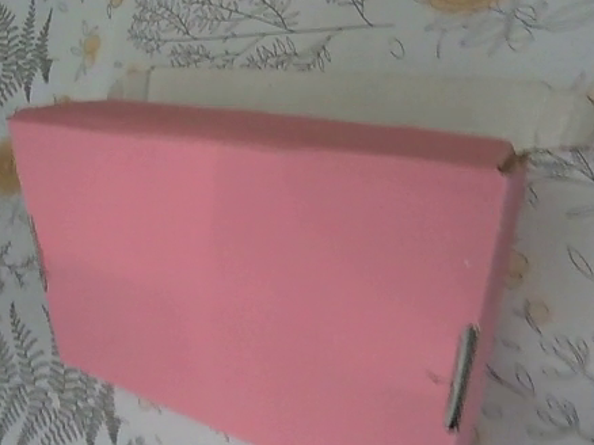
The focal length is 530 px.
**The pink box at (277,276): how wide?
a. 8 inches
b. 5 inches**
b.

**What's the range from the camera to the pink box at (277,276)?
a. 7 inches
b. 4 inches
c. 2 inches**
a.

